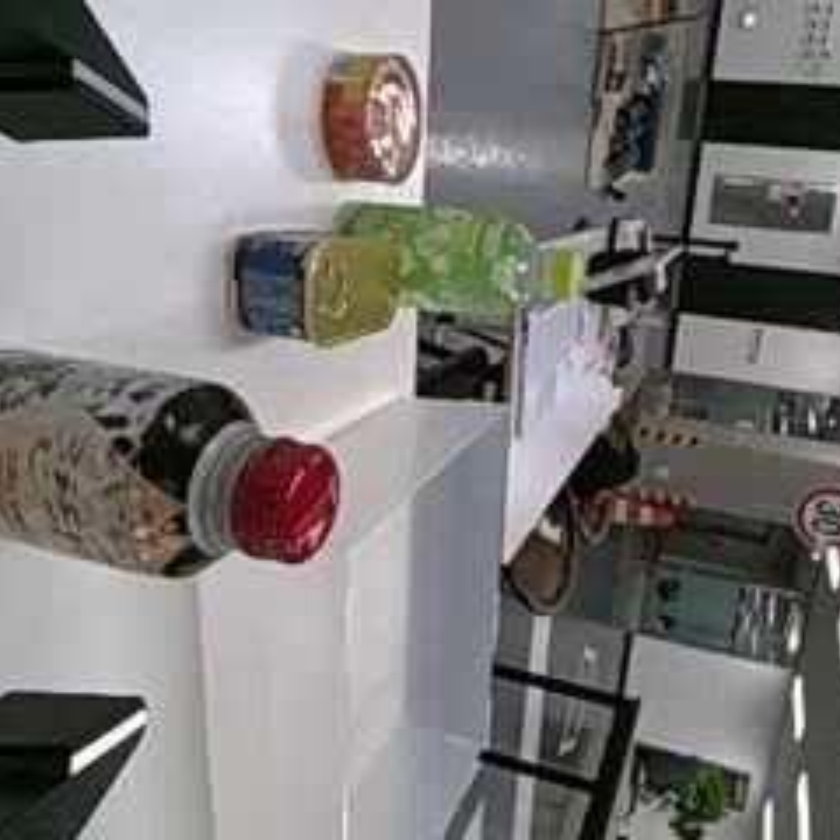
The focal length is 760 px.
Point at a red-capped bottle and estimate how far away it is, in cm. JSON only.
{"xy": [96, 460], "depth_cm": 21.8}
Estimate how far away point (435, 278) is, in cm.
45.1
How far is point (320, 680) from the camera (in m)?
0.382
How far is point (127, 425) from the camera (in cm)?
22.2
